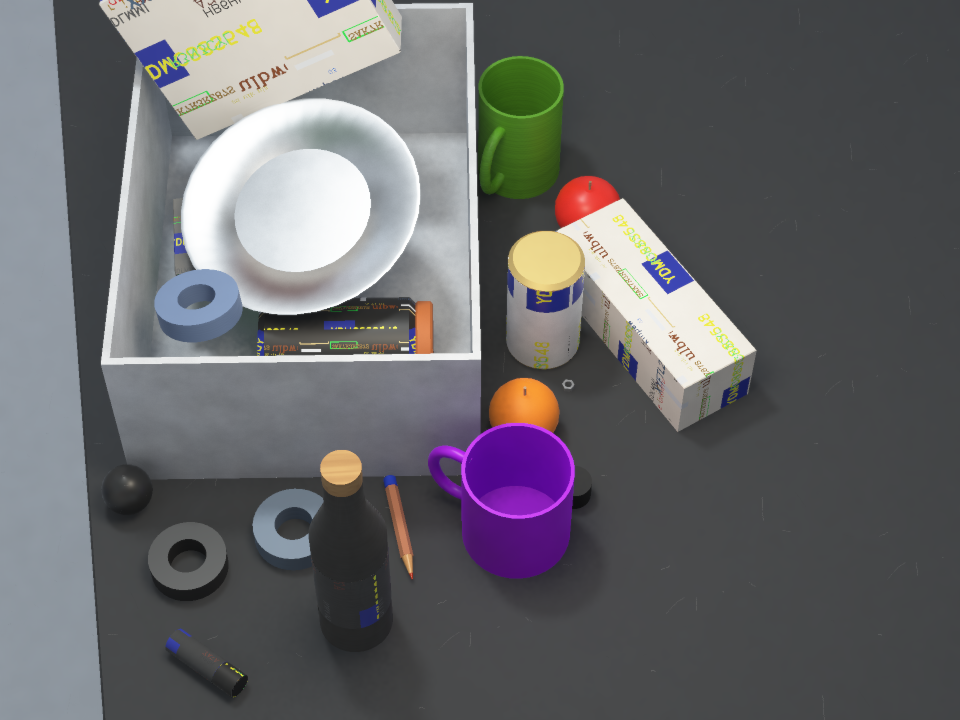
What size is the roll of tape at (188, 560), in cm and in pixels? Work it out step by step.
True size ~ 6.4 cm
Endpoints: (150, 571), (226, 551)
Apparent size = sqrt((226 - 150)**2 + (571 - 551)**2) = 79 px
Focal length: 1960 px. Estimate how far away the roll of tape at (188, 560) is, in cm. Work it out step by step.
Depth = focal length * true size / apparent size = 1960 * 6.4 / 79 = 158.8 cm
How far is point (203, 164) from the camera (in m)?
1.715
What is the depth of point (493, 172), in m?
1.851
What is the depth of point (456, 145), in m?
1.905
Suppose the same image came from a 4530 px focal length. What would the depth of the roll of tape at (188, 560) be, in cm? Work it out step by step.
Depth = focal length * true size / apparent size = 4530 * 6.4 / 79 = 367.0 cm
